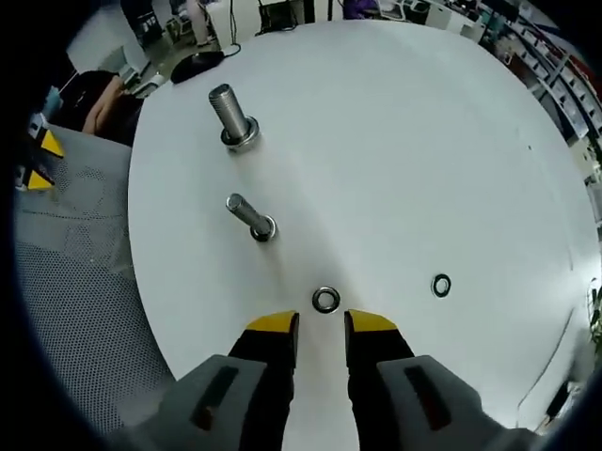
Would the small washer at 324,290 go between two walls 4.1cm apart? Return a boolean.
True
